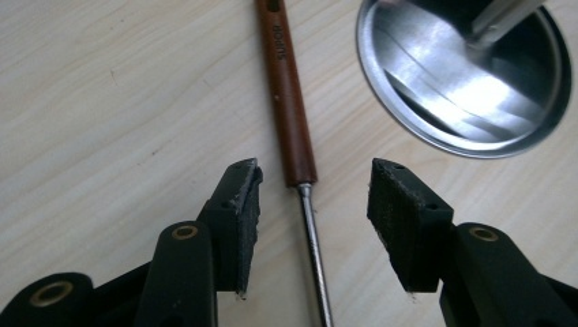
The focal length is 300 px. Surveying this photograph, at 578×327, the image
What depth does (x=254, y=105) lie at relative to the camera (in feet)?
0.552

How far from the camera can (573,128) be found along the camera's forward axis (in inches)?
7.47

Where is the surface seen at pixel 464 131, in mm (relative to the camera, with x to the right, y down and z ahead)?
(106, -20, 178)

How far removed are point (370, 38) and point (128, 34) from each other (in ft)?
0.471

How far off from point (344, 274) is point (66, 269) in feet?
0.446

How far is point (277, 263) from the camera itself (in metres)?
0.151

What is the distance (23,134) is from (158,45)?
0.083 metres

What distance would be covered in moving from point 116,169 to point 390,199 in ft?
0.446

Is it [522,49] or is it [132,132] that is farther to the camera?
[522,49]

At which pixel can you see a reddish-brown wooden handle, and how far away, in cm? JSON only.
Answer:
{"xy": [286, 102], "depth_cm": 16.0}

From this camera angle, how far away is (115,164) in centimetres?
15.3

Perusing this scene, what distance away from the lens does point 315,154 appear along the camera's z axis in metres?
0.166

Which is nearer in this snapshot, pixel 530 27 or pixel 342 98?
pixel 342 98

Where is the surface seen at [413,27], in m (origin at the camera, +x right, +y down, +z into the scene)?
(0.080, -0.087, 0.188)

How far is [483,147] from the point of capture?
6.99 inches

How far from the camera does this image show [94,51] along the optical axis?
0.541 feet

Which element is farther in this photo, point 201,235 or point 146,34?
point 146,34

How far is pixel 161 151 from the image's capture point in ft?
0.514
